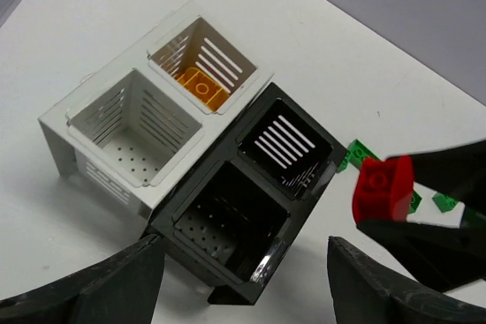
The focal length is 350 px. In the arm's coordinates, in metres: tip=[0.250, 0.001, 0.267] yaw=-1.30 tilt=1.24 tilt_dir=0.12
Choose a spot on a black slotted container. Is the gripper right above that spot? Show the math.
Black slotted container: pixel (234, 214)
Spot straight below the gripper: (152, 289)
Offset right in the image ≈ 0.073 m
Offset up in the image ≈ 0.079 m
Image right, in the arm's axes = (cos(yaw), sin(yaw)) = (cos(-1.30), sin(-1.30)) = (0.267, -0.964)
Image up, in the arm's axes = (-sin(yaw), cos(yaw)) = (0.964, 0.267)
Move = offset right · image right + offset up · image up = 0.073 · (0.267, -0.964) + 0.079 · (0.964, 0.267) = (0.096, -0.049) m
Target = tip + move = (0.250, 0.001) + (0.096, -0.049) = (0.346, -0.048) m
Distance to move = √(0.096² + (-0.049)²) = 0.108 m
Lined up (within 0.02 m)? 0.108 ≥ 0.02, so no
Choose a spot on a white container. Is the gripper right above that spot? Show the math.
White container: pixel (134, 126)
Spot straight below the gripper: (152, 289)
Offset right in the image ≈ -0.041 m
Offset up in the image ≈ 0.169 m
Image right, in the arm's axes = (cos(yaw), sin(yaw)) = (cos(-1.30), sin(-1.30)) = (0.267, -0.964)
Image up, in the arm's axes = (-sin(yaw), cos(yaw)) = (0.964, 0.267)
Move = offset right · image right + offset up · image up = -0.041 · (0.267, -0.964) + 0.169 · (0.964, 0.267) = (0.152, 0.085) m
Target = tip + move = (0.250, 0.001) + (0.152, 0.085) = (0.402, 0.086) m
Distance to move = √(0.152² + 0.085²) = 0.174 m
Lined up (within 0.02 m)? 0.174 ≥ 0.02, so no
